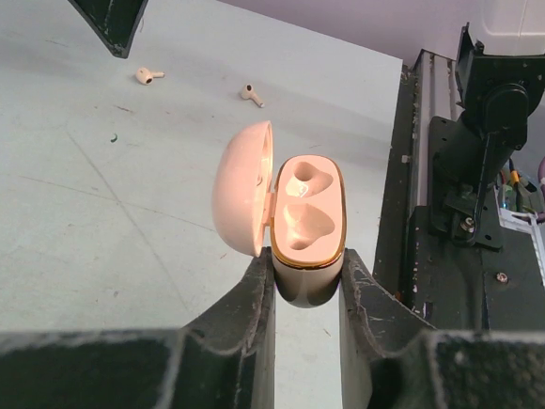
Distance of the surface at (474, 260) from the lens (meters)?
I'd say 0.334 meters.

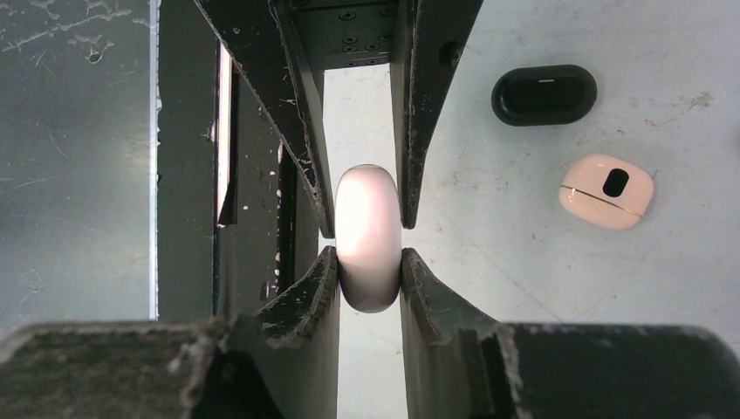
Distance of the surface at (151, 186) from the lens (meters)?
I'd say 0.338 meters.

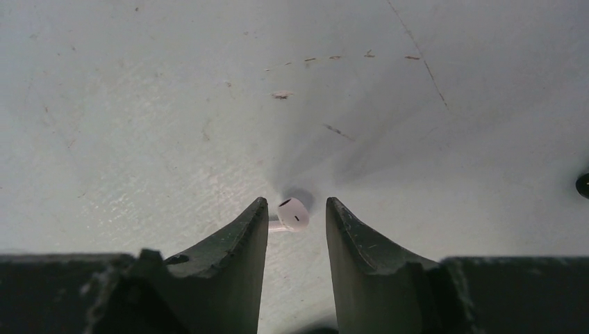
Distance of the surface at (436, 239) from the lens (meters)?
I'd say 0.169 meters.

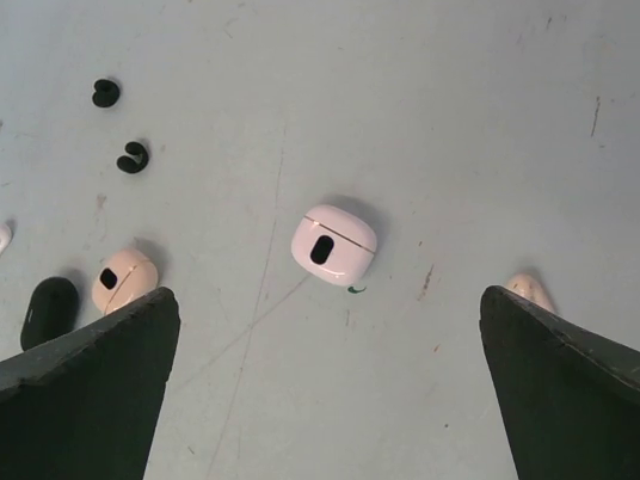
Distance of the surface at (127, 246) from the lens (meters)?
I'd say 0.412 meters.

